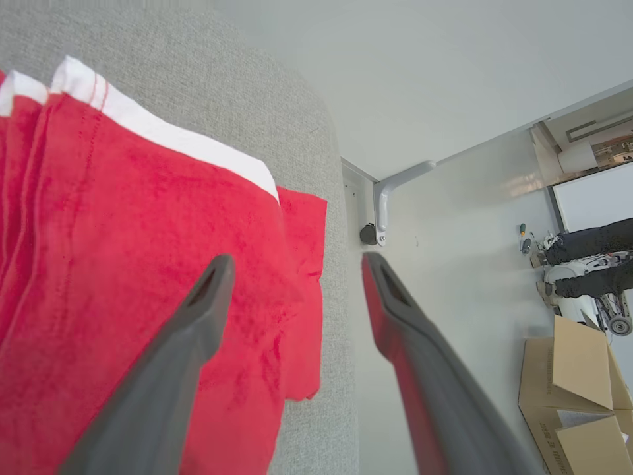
Q: The surface at (x=336, y=79) is how far from the camera in m? Leave out the unit.
A: 0.640
Q: Order the surface at (x=424, y=421) and the surface at (x=415, y=106) by distance to the camera: which is closest?
A: surface at (x=424, y=421)
Q: Relative to the surface at (x=31, y=48), how far back does the surface at (x=340, y=60) sit in m? Leave out the unit.
A: 0.446
Q: How far into the scene is the surface at (x=334, y=103), counting from the camera in m? Leave out the unit.
A: 0.704
Q: How far does the surface at (x=336, y=79) sit from the surface at (x=424, y=421) in m? Leave out the unit.
A: 0.672
Q: Find the distance between the surface at (x=604, y=50) and the camera. Give it in m. Leave out the unit.
A: 0.632
